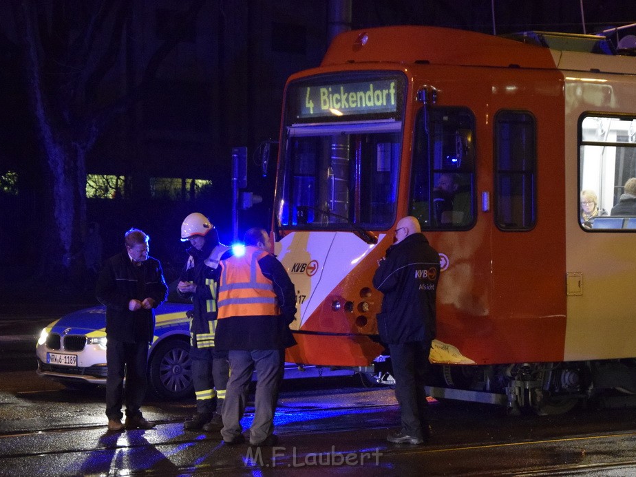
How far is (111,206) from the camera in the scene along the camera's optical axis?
6151cm

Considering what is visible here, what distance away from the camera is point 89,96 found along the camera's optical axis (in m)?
51.3

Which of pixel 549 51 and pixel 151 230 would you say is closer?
pixel 549 51

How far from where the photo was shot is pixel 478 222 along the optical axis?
57.1 feet

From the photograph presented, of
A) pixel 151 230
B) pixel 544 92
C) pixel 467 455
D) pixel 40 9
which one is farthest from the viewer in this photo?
pixel 151 230

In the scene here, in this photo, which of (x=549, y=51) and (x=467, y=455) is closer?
(x=467, y=455)

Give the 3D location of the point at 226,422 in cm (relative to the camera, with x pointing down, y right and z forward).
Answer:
(152, -76, 1569)

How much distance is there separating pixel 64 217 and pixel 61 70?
3.91 meters

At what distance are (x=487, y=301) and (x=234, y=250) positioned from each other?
2800mm

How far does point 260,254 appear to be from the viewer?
51.0 ft

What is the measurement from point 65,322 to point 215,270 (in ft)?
15.5

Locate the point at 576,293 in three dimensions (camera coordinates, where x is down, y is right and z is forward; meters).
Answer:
(0.52, 2.45, 17.99)

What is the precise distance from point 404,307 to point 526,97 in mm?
3220

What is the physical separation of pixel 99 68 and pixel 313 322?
35138 mm

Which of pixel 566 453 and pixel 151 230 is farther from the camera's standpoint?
pixel 151 230

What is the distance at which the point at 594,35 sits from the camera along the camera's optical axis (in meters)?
20.5

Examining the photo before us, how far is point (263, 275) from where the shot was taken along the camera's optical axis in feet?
50.6

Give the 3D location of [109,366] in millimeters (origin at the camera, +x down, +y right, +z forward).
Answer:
(1136, -1853, 16839)

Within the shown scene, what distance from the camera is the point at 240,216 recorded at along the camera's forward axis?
64743 mm

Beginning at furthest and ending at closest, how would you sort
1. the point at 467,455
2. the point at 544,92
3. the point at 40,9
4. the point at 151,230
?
the point at 151,230 → the point at 40,9 → the point at 544,92 → the point at 467,455

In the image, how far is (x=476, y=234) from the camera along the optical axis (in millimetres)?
17379

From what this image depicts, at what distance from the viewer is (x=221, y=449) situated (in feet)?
50.1

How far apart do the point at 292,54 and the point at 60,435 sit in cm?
5613
